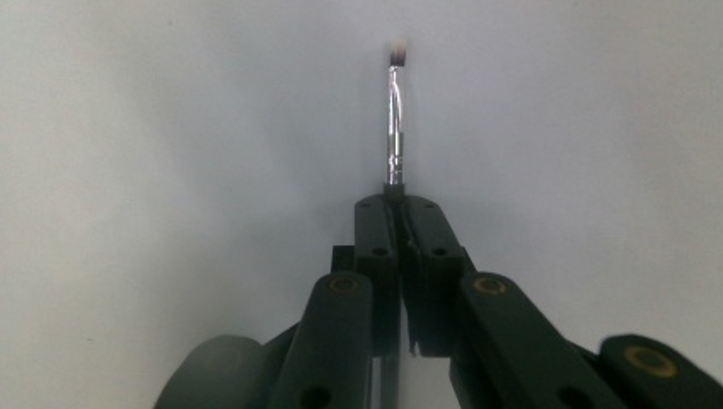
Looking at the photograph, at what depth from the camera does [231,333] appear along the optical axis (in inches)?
4.62

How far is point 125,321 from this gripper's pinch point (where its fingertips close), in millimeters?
90

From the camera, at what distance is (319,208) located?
10.7 centimetres

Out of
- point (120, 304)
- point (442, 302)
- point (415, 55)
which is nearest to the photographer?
point (442, 302)

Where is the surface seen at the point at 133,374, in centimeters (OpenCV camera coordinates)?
(-7.6, 5.7, 12.3)

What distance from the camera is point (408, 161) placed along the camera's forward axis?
0.102 metres

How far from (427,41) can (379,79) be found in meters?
0.015

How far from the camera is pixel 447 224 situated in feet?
0.264

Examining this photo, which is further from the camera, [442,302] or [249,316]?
[249,316]

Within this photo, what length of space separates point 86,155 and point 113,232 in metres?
0.024

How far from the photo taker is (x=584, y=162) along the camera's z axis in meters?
0.100

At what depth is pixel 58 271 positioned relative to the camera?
115 millimetres

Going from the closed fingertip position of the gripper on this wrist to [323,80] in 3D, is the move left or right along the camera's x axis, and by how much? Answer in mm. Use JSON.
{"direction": "left", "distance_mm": 19}

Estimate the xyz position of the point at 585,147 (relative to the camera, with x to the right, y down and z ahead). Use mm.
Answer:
(61, -15, 99)

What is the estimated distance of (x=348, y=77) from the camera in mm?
98

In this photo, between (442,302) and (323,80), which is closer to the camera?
(442,302)

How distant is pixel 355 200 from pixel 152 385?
0.094 metres

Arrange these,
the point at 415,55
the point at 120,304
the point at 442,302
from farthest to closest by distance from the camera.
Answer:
the point at 120,304
the point at 415,55
the point at 442,302

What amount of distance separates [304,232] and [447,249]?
4.9cm

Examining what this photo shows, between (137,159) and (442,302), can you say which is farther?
(137,159)

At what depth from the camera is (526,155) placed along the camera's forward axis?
101 mm

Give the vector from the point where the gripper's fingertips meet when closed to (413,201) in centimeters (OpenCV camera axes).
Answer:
(0.5, -0.7, -1.7)

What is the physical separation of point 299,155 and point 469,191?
0.049 m

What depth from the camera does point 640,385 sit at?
0.048 metres

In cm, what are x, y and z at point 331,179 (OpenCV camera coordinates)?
(-0.8, -0.7, 10.4)

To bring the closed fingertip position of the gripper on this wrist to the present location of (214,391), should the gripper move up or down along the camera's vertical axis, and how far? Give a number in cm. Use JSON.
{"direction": "down", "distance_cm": 1.9}
